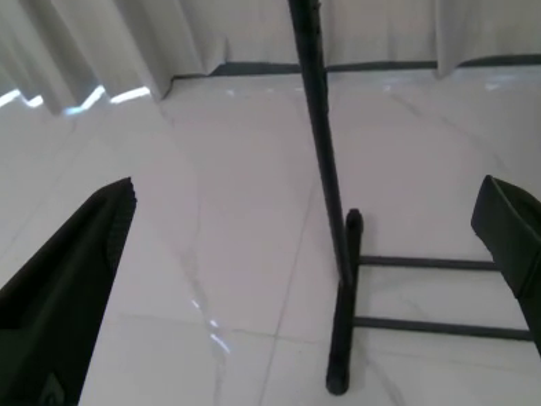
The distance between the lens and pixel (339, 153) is 1.20 meters.
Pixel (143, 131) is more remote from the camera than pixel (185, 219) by 0.30 meters.
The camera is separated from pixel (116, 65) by 1.53 meters.
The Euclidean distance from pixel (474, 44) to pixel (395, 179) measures 0.53 meters.
